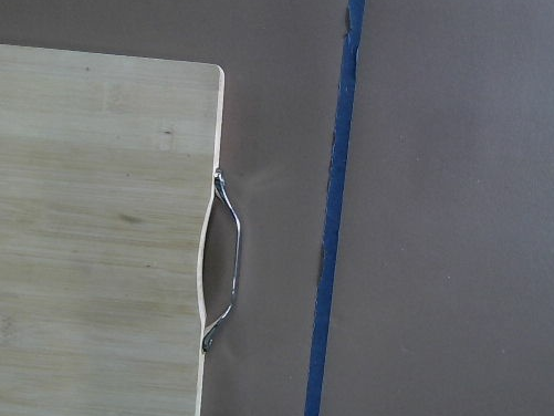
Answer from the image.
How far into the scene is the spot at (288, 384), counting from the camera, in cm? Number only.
34.3

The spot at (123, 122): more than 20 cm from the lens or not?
yes

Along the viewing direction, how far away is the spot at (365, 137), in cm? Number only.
32.7

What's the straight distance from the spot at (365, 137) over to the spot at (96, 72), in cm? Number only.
17.1

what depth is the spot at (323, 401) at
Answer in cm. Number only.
34.3

